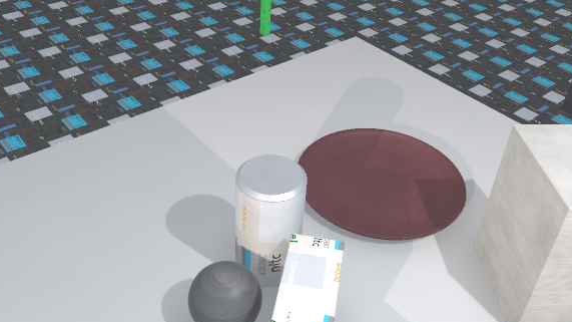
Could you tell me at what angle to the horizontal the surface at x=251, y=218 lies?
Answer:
90 degrees
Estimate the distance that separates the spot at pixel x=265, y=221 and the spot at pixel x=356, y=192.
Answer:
8.1 in
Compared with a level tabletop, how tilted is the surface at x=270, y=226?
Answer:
90 degrees
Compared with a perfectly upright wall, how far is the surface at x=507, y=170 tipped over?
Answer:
0 degrees
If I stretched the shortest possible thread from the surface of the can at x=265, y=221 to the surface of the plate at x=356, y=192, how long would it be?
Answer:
2.0 in
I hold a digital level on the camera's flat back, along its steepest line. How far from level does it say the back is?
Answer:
52 degrees
